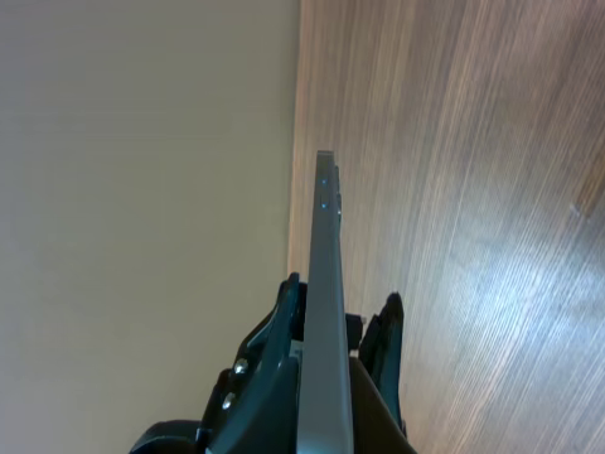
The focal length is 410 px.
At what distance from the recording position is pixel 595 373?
0.343m

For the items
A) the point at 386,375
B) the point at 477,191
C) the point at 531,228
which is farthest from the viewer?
the point at 477,191

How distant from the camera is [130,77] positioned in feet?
1.439

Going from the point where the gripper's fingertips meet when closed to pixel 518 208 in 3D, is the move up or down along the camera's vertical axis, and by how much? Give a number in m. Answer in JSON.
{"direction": "up", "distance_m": 0.051}

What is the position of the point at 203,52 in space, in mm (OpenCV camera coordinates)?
(-113, -201, 474)

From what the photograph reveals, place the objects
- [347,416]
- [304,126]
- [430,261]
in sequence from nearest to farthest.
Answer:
[347,416] → [430,261] → [304,126]

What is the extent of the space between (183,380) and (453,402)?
439 mm

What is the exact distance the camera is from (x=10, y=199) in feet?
1.376

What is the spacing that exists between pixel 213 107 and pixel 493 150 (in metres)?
0.330

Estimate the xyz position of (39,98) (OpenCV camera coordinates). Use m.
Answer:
(-0.249, -0.122, 0.397)

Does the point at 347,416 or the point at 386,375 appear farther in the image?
the point at 386,375

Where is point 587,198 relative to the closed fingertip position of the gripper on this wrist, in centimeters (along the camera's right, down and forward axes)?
(22.2, -5.7, 21.6)

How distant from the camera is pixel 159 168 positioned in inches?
19.83

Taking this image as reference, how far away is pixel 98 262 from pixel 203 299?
17.9 centimetres

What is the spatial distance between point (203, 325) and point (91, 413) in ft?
0.636

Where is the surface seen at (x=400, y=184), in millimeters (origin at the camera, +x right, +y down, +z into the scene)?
(113, -49, 465)

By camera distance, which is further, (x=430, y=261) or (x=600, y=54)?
(x=430, y=261)

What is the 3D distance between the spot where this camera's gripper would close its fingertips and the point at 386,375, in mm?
75

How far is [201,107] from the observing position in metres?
0.503

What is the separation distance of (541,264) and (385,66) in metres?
0.255

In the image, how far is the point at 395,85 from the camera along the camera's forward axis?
1.420 feet

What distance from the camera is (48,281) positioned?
480 millimetres

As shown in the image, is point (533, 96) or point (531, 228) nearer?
point (533, 96)

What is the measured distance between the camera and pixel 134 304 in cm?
57.0

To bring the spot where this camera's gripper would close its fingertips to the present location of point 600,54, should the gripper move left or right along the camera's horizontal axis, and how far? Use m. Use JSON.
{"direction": "right", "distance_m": 0.209}

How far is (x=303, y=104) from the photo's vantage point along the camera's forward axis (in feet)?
1.850

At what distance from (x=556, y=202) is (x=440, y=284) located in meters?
0.164
